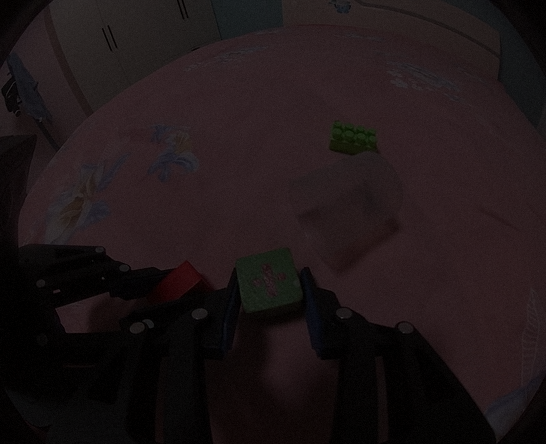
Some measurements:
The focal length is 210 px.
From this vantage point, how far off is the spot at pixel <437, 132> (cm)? 17.5
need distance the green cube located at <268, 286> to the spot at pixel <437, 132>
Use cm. 25.9
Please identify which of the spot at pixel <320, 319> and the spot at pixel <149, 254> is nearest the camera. spot at pixel <320, 319>
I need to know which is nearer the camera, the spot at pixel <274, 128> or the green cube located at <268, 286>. green cube located at <268, 286>
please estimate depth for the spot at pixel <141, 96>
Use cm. 43.1
